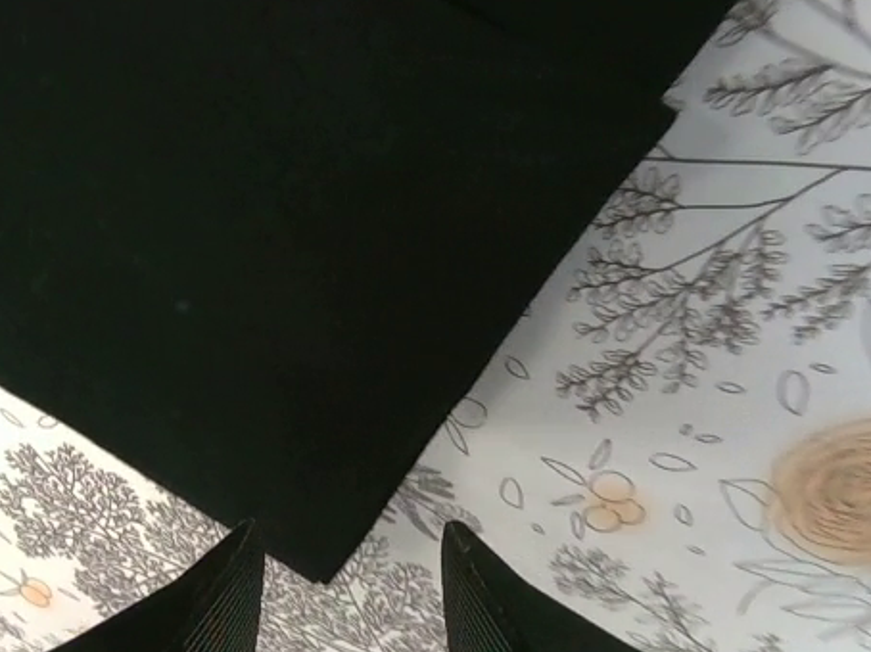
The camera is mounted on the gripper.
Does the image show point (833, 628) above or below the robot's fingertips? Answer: Point (833, 628) appears below the robot's fingertips in the image.
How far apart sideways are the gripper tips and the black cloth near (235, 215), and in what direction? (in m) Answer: 0.024 m to the left, approximately.
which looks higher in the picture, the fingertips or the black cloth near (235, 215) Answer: The black cloth near (235, 215) is higher in the picture.
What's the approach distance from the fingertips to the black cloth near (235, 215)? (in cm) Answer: Looks like 5.4 cm.
